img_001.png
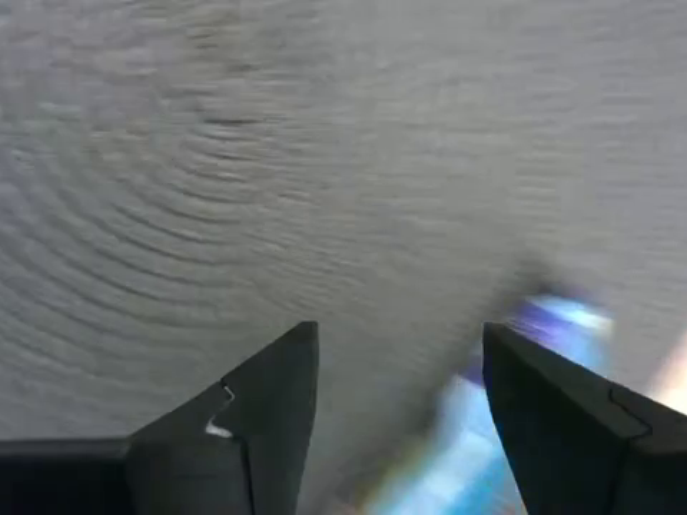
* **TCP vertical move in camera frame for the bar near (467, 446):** down
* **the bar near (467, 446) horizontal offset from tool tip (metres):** right: 0.026
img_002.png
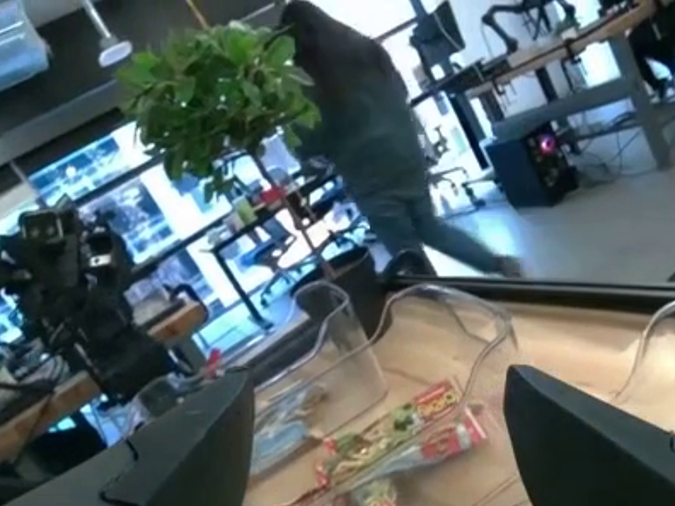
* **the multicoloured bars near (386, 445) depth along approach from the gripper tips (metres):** 0.266
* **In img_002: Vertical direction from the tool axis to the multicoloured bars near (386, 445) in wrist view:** down
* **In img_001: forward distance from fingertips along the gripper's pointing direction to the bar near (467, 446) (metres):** 0.028
